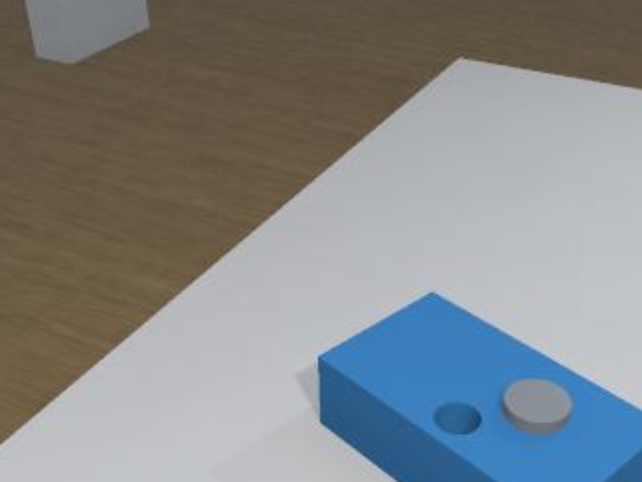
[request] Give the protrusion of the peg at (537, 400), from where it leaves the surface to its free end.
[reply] About 0.007 metres
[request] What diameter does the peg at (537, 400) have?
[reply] About 0.031 metres
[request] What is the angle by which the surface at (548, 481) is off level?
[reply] About 0°
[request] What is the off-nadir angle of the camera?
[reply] About 59°
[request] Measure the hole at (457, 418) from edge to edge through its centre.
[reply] About 0.023 metres
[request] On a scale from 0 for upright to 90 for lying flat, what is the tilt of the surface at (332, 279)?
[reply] About 90°
